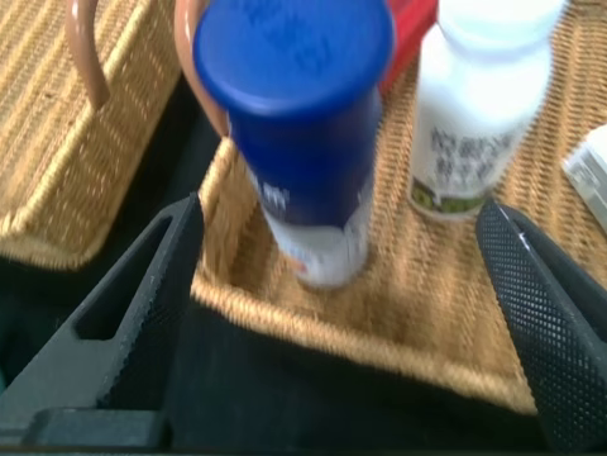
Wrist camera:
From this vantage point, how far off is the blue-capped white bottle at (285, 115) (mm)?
I'd estimate 96 mm.
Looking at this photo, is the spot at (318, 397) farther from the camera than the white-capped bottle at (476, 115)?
Yes
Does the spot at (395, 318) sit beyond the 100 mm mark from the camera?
Yes
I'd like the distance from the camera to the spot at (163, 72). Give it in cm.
Looks like 30.5 cm.
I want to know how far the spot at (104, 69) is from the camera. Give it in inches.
Roughly 9.6 in from the viewpoint.
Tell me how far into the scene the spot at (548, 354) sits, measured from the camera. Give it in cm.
Close to 9.1 cm.
